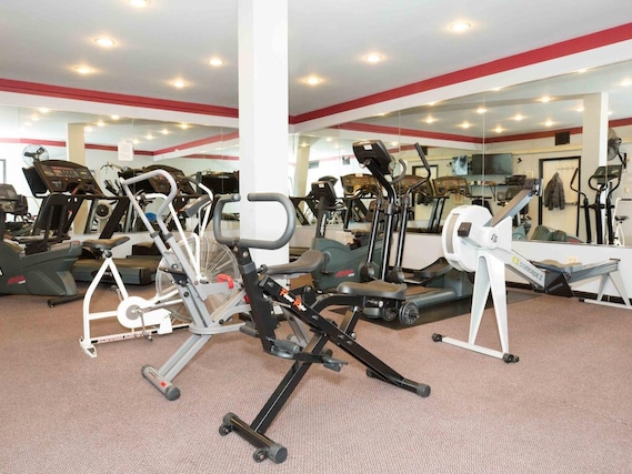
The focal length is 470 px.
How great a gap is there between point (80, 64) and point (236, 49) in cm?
212

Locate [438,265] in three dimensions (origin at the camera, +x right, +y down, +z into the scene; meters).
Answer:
(1.23, 0.29, 4.71)

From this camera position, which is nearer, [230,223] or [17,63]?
[17,63]

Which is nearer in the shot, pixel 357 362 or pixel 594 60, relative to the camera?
pixel 357 362

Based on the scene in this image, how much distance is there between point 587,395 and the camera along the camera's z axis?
250 cm

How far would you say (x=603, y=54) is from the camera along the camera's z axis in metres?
4.66

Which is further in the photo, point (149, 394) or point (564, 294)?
point (564, 294)

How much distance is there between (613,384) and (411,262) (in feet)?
14.1

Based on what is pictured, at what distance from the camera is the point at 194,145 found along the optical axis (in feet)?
27.3

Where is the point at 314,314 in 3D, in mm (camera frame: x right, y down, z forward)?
(-4, 348, 2110)

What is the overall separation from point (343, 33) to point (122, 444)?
4.25m

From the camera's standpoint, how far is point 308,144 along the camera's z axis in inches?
346

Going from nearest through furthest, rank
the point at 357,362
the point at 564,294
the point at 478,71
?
the point at 357,362 < the point at 564,294 < the point at 478,71

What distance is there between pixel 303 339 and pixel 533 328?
2.05 metres

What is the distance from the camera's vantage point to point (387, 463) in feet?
6.11

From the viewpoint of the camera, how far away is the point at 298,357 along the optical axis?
1993 mm

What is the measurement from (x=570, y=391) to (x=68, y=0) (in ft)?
15.9

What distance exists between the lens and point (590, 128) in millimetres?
4934

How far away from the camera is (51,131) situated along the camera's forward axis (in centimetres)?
698

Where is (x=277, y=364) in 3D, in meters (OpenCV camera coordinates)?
(-0.25, 0.82, 3.03)

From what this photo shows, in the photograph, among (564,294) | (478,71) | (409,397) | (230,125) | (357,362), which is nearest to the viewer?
(409,397)

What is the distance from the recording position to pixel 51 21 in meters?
4.61

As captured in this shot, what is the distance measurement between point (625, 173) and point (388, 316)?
358 centimetres
